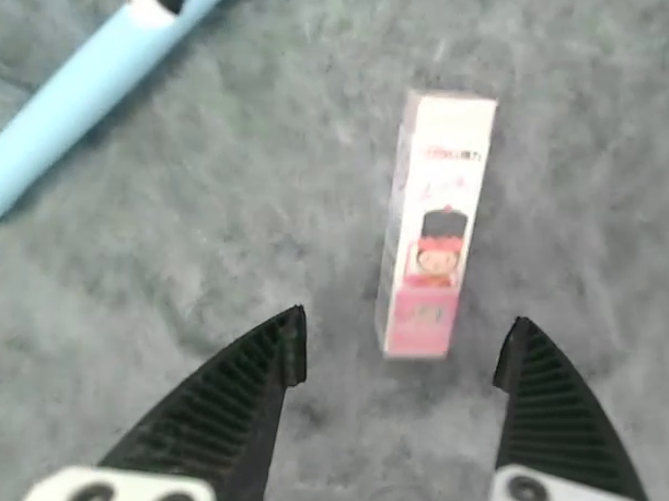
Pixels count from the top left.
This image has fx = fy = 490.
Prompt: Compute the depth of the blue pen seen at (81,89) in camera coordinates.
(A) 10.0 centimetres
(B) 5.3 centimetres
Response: A

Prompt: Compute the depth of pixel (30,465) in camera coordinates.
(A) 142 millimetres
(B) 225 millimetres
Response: A

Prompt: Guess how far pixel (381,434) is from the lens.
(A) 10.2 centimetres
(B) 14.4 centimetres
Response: B

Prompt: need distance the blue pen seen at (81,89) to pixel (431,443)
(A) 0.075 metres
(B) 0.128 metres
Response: B

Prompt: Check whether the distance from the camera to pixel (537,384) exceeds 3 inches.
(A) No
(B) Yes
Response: B

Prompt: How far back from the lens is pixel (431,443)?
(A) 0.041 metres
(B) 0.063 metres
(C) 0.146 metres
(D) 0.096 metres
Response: C

